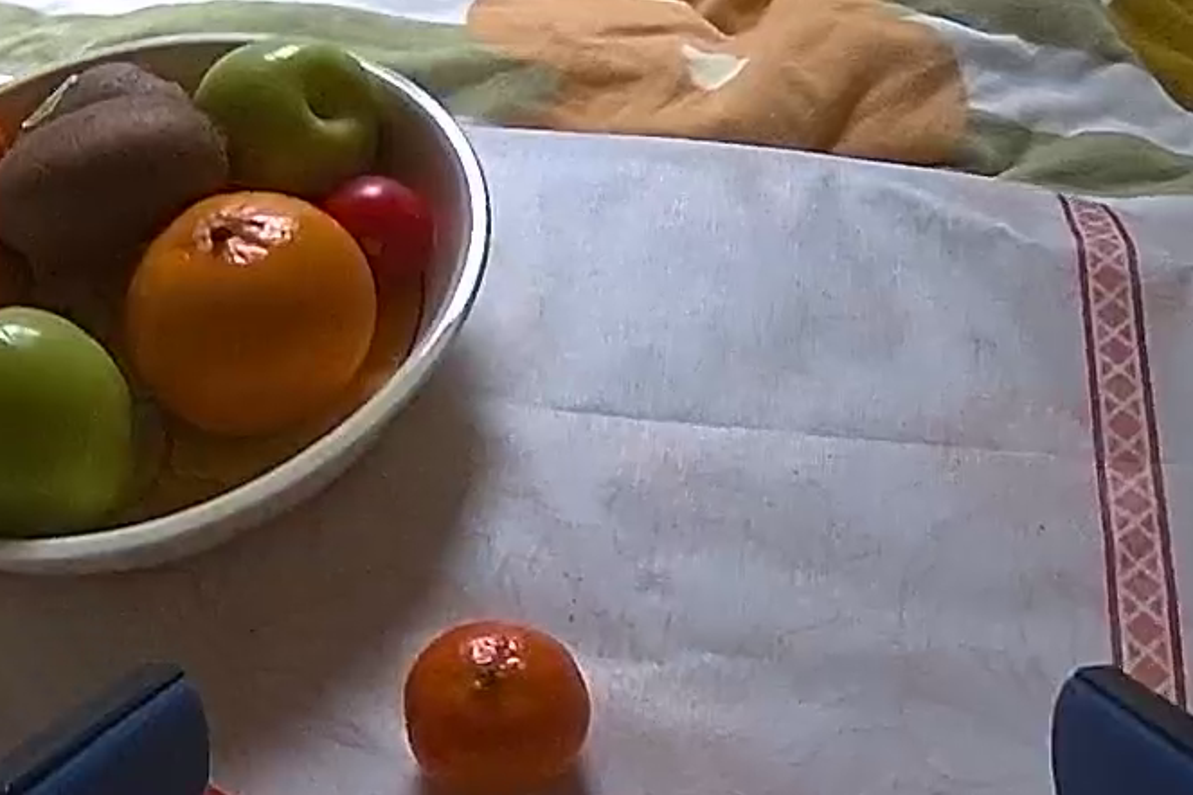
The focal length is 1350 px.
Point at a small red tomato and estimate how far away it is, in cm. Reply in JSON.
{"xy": [378, 209], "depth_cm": 34.0}
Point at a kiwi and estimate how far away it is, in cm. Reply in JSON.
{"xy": [117, 151], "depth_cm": 30.7}
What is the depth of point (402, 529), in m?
0.31
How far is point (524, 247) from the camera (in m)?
0.38
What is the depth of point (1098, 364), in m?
0.34
